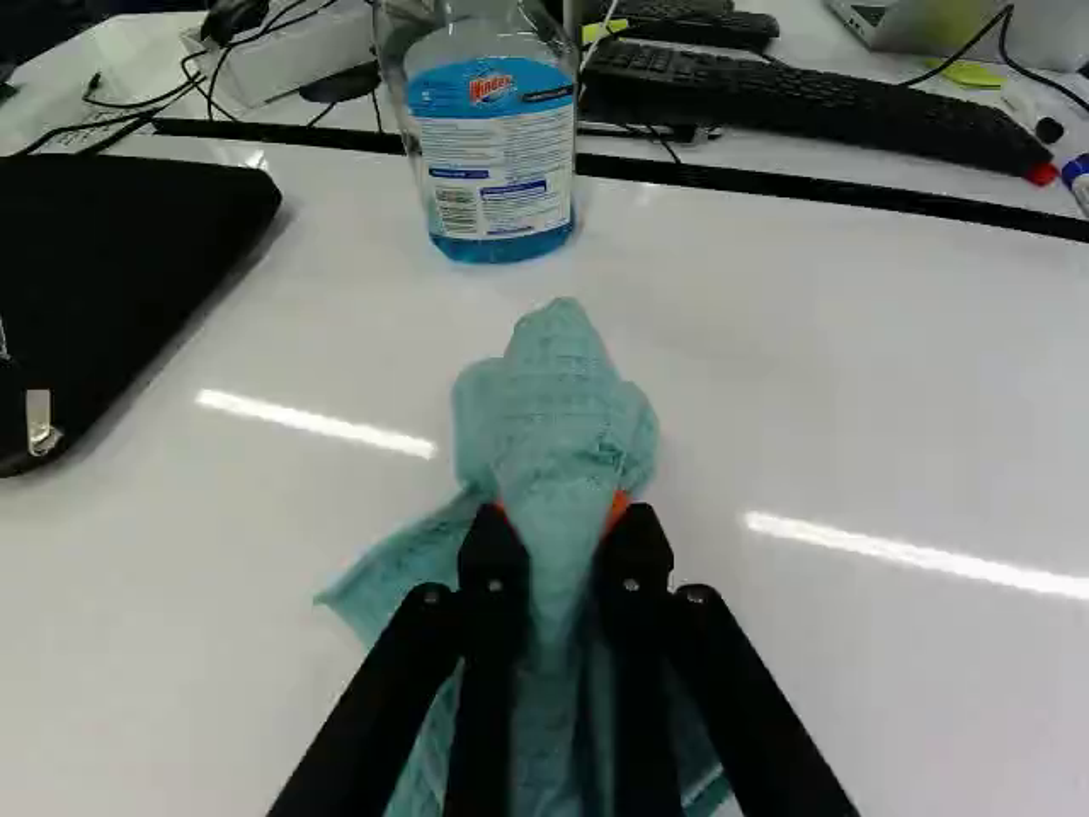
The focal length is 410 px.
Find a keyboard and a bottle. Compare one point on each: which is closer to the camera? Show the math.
Keyboard: at (637, 84), depth ≈ 38.5 cm
Bottle: at (478, 72), depth ≈ 21.0 cm
Comparison: 21.0 < 38.5
Closer: bottle
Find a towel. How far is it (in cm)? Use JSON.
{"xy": [553, 434], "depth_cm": 16.2}
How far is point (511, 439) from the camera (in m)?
0.165
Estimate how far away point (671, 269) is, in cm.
30.4
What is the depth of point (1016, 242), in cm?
32.2
